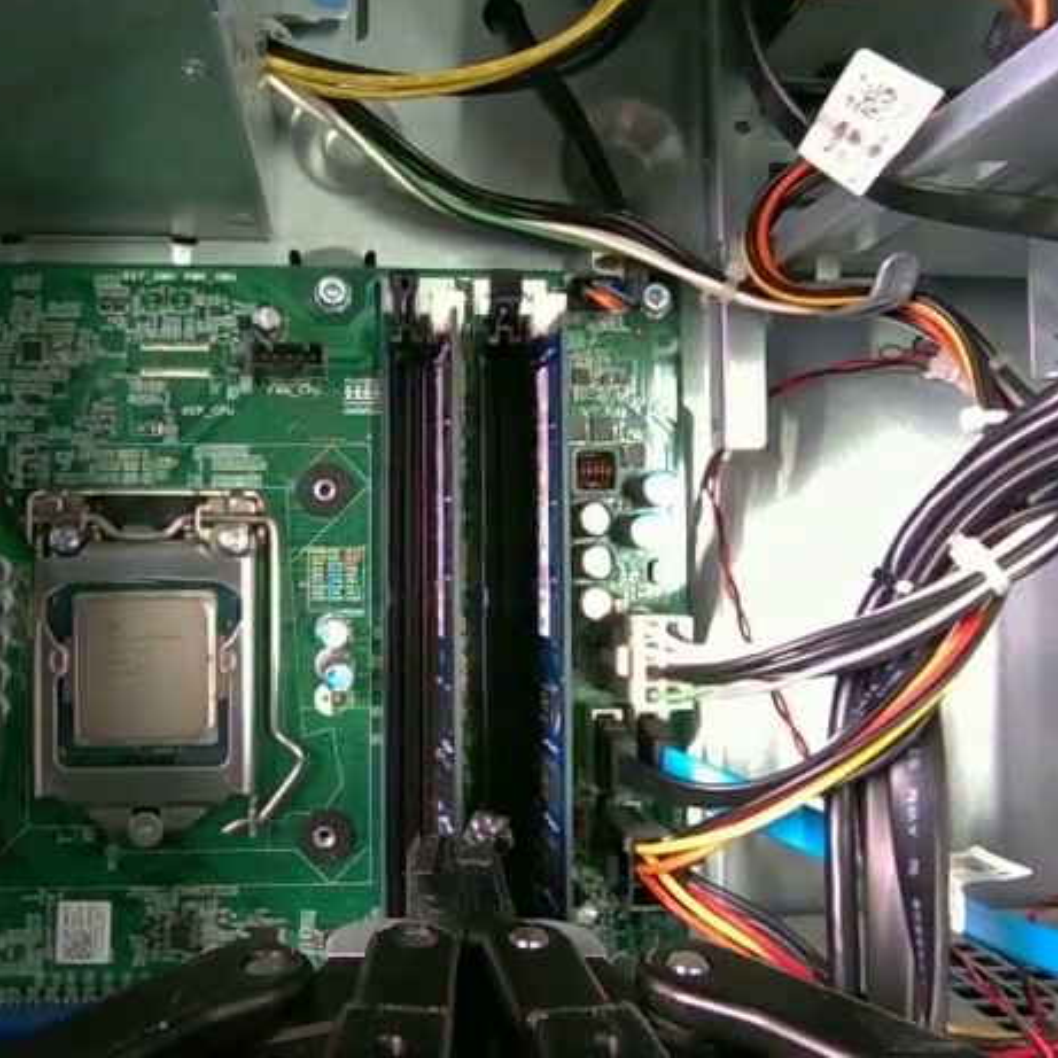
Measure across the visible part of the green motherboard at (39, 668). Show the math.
True span ≈ 15.9 cm
Endpoints: (39, 267), (39, 1001)
Span in the image = 1001 − 267 = 734 px
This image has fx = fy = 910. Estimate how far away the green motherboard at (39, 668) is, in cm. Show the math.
Distance from the camera = focal length × true span ÷ span in the image = 910 × 15.9 ÷ 734 = 19.7 cm
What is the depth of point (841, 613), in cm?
22.3
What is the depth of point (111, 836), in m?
0.196
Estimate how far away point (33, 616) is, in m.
0.192
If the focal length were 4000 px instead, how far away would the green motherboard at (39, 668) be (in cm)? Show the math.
Distance from the camera = focal length × true span ÷ span in the image = 4000 × 15.9 ÷ 734 = 86.6 cm
